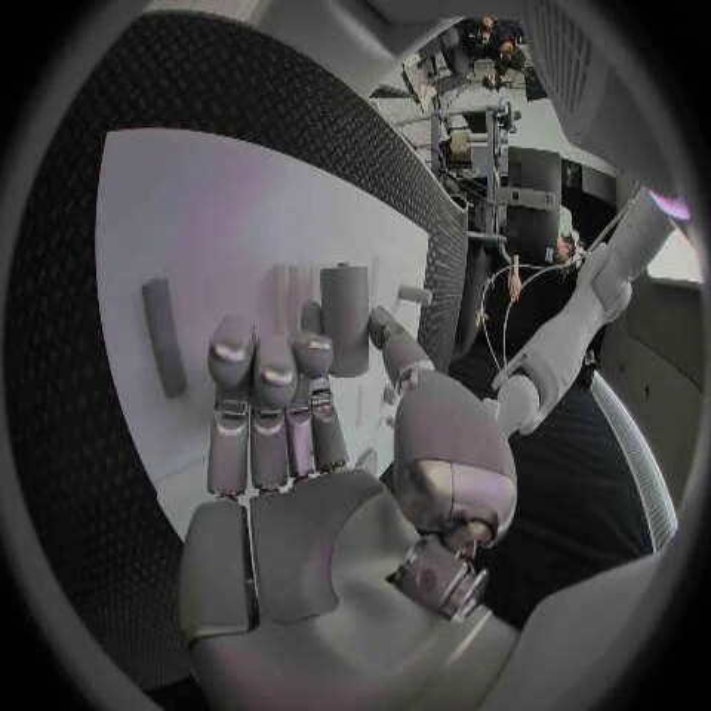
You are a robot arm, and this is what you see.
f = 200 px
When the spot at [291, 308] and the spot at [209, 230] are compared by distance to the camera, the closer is the spot at [209, 230].
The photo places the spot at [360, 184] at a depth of 16.7 cm.
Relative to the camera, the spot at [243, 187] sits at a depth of 9.5 cm.
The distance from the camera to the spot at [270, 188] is 10.8 cm.
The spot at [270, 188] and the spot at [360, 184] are 9.8 cm apart.
